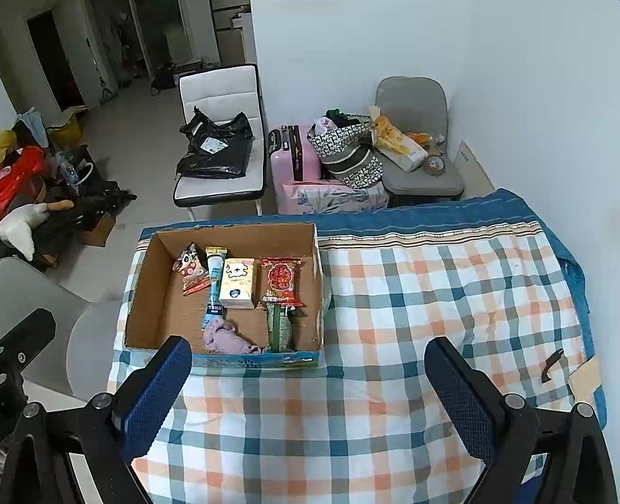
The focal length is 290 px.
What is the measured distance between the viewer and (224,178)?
125.5cm

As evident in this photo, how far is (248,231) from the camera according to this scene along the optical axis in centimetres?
55.8

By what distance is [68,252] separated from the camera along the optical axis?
1569 millimetres

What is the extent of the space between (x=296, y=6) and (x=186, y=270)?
1169 mm

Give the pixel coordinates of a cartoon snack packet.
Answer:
[190,267]

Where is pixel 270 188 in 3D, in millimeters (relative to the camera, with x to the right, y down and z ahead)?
(-209, -333, 1499)

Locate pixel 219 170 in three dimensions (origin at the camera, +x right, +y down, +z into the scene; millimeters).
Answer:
(-408, -371, 1233)

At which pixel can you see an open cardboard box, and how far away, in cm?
[147, 299], 49.4 cm

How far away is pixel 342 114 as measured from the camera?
132.9 cm

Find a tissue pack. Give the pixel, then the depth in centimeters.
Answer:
[237,283], 54.2 centimeters

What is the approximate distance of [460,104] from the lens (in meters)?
1.18

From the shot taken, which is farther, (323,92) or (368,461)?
(323,92)

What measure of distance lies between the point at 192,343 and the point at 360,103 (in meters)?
1.32

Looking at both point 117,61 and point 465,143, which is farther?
point 117,61

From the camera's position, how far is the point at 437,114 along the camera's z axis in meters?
1.26

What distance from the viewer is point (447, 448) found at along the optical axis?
15.34 inches

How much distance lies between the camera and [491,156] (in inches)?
39.38

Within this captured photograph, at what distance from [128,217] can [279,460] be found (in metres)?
1.92

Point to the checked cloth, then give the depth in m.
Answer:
(426,294), 0.568 m

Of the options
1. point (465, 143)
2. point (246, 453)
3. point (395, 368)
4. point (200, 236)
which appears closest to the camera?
point (246, 453)

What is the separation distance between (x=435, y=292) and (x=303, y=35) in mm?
1189

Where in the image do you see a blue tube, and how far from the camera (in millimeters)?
[213,289], 542 millimeters

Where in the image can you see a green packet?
(280,328)
